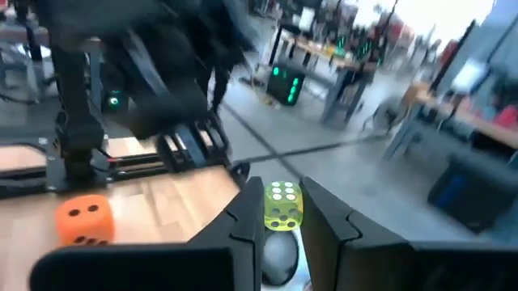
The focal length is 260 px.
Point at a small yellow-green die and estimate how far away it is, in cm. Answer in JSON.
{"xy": [283, 204], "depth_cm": 9.6}
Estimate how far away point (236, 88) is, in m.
4.233
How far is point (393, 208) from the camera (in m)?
2.419
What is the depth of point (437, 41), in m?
4.058
